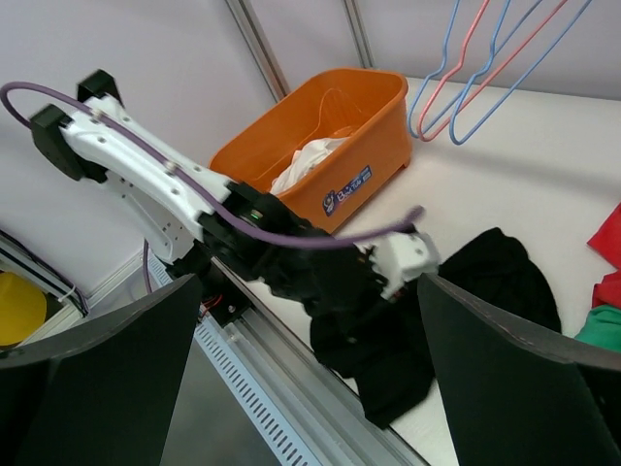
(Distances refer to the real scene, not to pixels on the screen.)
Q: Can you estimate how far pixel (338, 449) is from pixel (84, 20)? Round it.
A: 33 inches
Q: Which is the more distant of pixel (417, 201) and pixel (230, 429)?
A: pixel (417, 201)
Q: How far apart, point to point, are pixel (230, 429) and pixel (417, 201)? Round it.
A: 20 inches
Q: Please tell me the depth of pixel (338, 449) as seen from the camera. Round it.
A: 19 inches
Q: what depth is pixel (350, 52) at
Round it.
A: 43 inches
